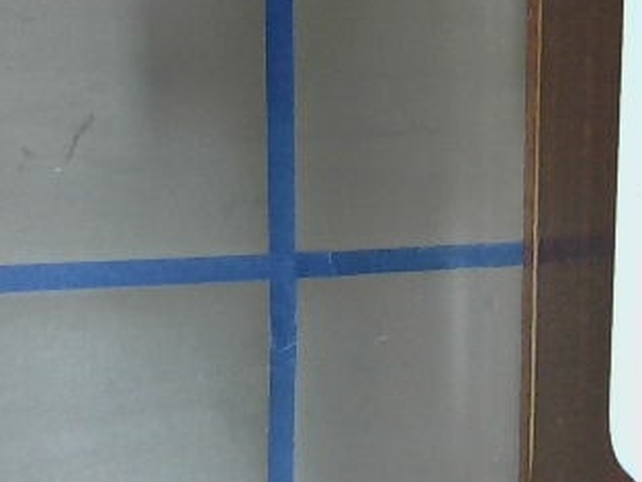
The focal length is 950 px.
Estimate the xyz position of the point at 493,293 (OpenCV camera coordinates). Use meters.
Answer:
(0.069, 0.021, 0.376)

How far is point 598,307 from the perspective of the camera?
31.1 cm

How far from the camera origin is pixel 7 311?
348mm

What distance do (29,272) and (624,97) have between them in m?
0.225

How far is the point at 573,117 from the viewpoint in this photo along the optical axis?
31.6cm

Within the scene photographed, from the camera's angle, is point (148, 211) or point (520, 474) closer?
point (148, 211)

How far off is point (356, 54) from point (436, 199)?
64 mm

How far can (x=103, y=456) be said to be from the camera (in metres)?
0.367

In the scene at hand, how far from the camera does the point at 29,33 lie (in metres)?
0.326

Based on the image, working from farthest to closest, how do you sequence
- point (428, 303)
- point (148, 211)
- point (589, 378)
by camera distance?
1. point (428, 303)
2. point (148, 211)
3. point (589, 378)

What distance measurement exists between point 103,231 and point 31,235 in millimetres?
24

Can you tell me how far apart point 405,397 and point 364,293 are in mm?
47

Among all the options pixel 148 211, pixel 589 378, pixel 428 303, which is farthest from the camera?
pixel 428 303

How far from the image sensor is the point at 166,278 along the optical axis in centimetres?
35.4

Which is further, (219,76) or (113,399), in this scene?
(113,399)

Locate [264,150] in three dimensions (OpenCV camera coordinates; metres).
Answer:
(-0.020, -0.033, 0.348)

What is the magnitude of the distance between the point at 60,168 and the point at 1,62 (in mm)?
41

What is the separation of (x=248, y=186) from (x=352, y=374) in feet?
0.282

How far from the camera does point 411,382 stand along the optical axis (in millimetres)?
380

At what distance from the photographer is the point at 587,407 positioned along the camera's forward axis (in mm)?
325

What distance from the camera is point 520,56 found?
353mm

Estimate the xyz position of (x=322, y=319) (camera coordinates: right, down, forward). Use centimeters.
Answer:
(0.1, 3.0, 36.7)
